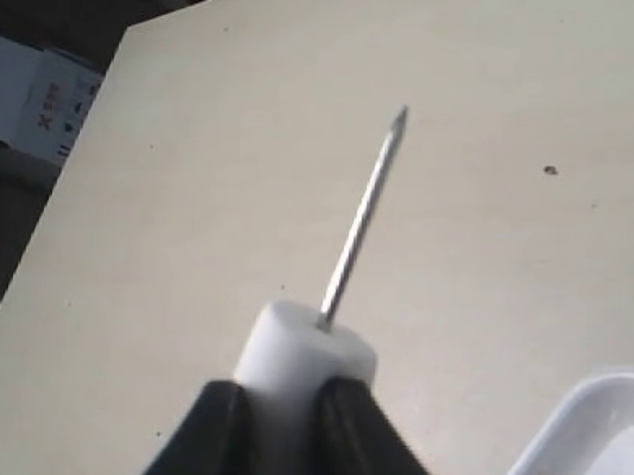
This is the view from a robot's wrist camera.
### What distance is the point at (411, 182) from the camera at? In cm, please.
Estimated at 43cm.

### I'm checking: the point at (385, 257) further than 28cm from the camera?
yes

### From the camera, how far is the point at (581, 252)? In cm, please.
About 34cm.

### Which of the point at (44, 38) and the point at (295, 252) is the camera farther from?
The more distant is the point at (44, 38).

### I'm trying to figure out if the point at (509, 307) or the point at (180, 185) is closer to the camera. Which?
I'd say the point at (509, 307).

